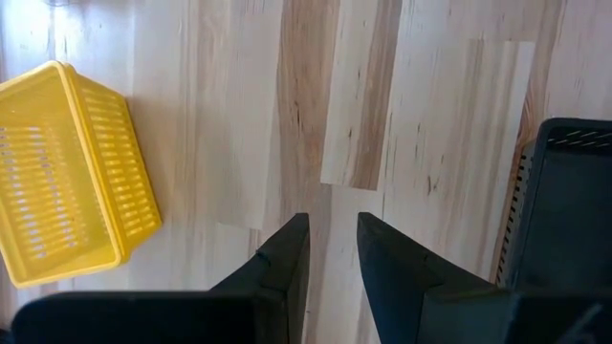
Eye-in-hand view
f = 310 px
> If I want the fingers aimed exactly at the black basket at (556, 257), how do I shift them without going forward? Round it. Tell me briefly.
About 16 centimetres to the right and 7 centimetres down.
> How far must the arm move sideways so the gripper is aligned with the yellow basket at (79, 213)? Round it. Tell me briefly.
It comes to 23 centimetres to the left.
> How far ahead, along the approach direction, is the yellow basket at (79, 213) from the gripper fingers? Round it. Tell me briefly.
17 centimetres forward.
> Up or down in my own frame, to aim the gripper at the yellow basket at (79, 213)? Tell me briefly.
It's down.
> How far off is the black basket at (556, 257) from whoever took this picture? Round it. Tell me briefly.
The camera is 21 centimetres from the black basket at (556, 257).
